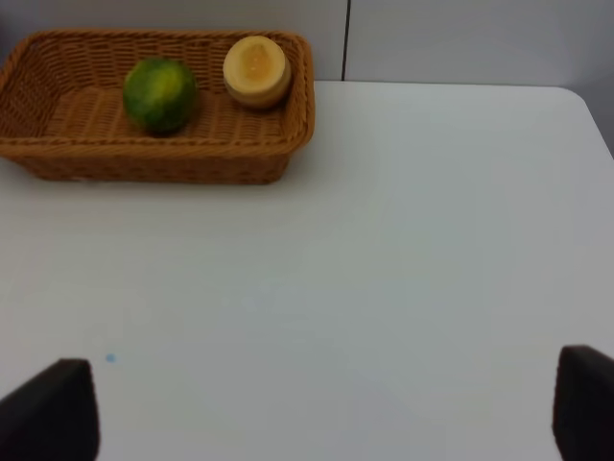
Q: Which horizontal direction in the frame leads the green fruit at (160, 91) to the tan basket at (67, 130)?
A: Left
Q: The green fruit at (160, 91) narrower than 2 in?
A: No
